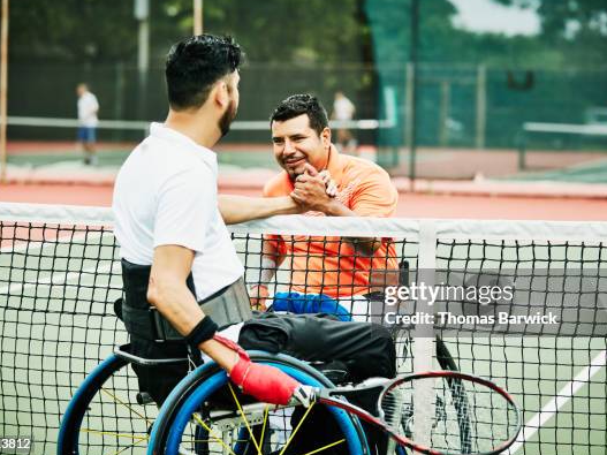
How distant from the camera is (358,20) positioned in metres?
33.7

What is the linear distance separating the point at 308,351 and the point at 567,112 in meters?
21.9

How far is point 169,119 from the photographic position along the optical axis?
3397mm

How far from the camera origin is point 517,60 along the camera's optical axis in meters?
22.7

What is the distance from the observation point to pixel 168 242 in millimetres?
3117

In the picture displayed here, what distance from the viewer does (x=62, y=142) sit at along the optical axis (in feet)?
105

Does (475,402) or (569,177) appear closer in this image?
(475,402)

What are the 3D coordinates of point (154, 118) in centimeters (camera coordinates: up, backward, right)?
(294, -2798, -399)

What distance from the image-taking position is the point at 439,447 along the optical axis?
398 centimetres

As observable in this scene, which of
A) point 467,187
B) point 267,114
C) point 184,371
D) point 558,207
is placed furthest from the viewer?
point 267,114

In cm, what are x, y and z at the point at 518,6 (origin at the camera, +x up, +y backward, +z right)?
(453, -2130, 441)

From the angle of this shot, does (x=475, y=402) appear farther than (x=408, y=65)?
No

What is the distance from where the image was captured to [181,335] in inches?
132

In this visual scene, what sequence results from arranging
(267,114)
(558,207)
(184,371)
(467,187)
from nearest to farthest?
(184,371) → (558,207) → (467,187) → (267,114)

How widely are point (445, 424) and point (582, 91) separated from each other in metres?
21.6

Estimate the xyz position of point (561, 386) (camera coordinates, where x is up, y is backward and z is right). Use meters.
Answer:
(-0.97, -6.38, 1.58)

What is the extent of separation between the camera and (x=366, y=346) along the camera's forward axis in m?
3.54

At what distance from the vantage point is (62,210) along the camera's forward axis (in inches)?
161

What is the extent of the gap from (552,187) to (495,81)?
370cm

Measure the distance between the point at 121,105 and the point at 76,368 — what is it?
24.2 metres

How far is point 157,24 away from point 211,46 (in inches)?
1300

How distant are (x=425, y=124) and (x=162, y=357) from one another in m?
19.9

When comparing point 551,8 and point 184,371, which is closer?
point 184,371
